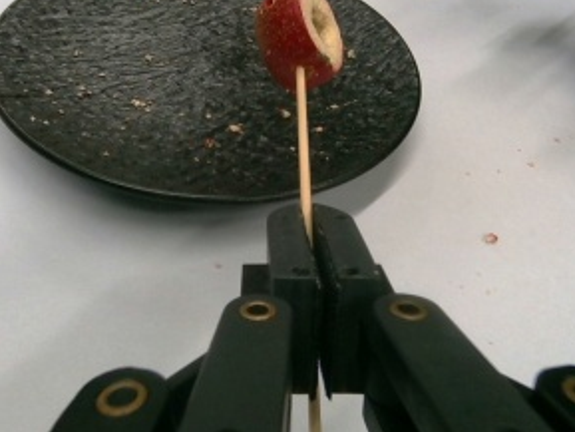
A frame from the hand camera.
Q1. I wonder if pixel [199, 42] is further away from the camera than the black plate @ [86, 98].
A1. yes

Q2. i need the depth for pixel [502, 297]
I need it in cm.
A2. 17.5

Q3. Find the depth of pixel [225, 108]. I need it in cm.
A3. 20.4

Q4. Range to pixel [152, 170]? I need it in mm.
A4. 161

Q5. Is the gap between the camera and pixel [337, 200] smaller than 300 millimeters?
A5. yes

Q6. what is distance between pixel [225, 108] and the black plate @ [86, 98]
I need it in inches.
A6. 2.5

